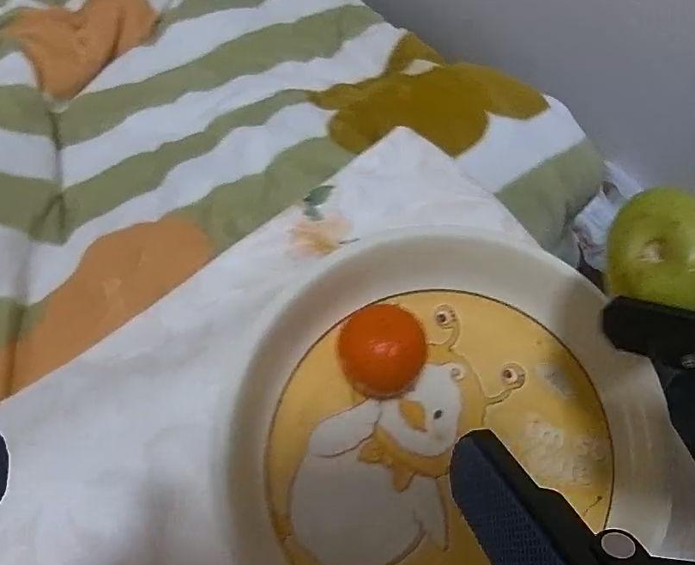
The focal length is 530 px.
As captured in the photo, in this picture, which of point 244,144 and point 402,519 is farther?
point 244,144

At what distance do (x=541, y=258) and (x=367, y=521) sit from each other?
0.140 meters

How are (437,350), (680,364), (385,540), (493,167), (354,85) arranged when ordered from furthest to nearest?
1. (354,85)
2. (493,167)
3. (437,350)
4. (385,540)
5. (680,364)

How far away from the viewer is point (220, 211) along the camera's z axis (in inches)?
17.13

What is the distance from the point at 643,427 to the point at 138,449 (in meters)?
0.227

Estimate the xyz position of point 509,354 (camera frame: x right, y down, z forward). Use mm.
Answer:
(78, 33, 243)

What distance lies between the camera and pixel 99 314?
383 millimetres

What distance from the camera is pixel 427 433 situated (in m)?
0.219

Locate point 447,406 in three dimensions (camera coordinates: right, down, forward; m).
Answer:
(0.045, 0.054, 0.226)

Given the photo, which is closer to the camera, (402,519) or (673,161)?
(402,519)

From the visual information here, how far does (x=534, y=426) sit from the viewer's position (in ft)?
0.744

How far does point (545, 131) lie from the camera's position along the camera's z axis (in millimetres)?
472

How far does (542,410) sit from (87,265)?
37.7 centimetres

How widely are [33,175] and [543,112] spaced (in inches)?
20.22

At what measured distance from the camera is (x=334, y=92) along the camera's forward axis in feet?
1.911

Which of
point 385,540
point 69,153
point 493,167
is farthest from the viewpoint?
point 69,153

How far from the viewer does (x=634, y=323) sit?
157 millimetres

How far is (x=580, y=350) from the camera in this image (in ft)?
0.789

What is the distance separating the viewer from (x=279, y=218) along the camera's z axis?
0.911 ft

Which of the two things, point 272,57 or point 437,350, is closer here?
point 437,350

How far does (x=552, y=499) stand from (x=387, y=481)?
5.06 inches

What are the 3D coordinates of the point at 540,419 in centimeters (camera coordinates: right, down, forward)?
(9.1, 6.2, 22.9)

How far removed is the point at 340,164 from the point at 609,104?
0.452 metres
